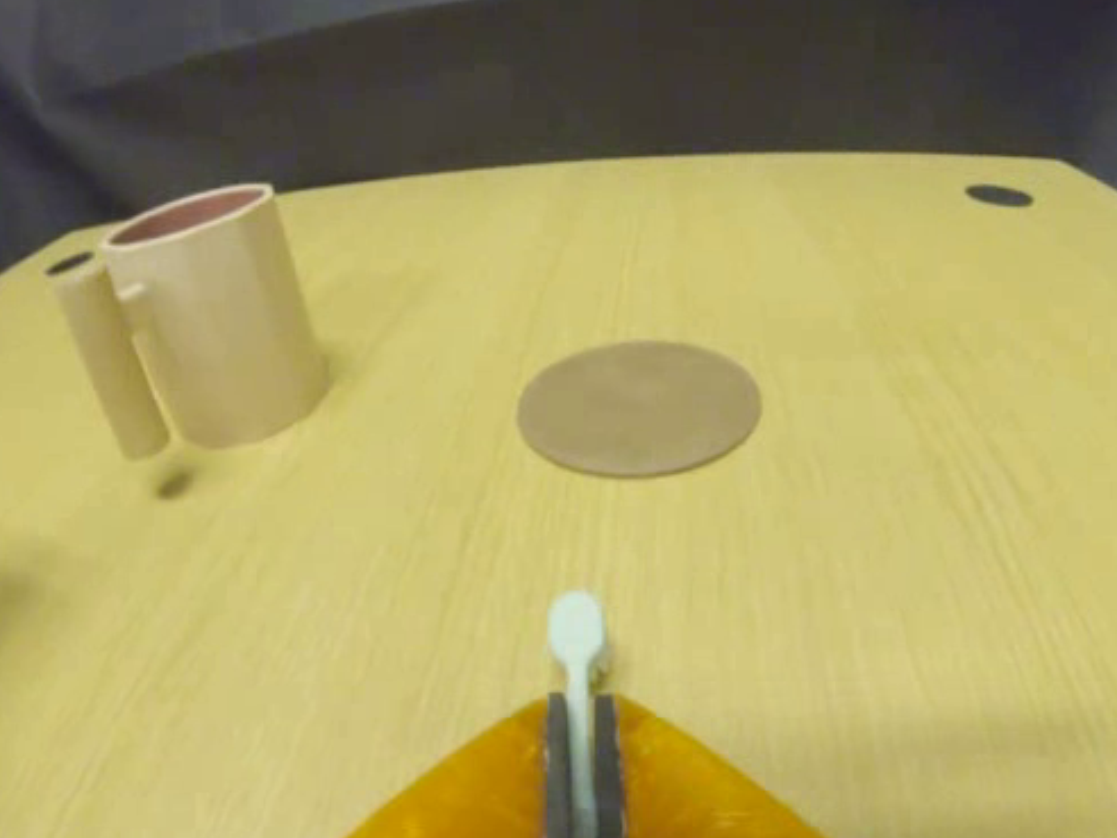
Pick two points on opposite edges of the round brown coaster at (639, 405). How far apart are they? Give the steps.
Real span ≈ 9.6 cm
Edges: (516, 408), (761, 408)
Span in the image = 761 − 516 = 245 px
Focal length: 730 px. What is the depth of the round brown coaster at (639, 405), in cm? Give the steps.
Depth = focal length × real span ÷ span in the image = 730 × 9.6 ÷ 245 = 28.6 cm
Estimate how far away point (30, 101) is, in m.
0.621
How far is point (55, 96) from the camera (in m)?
0.620
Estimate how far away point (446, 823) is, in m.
0.094
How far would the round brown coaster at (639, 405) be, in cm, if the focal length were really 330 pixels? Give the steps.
Depth = focal length × real span ÷ span in the image = 330 × 9.6 ÷ 245 = 12.9 cm
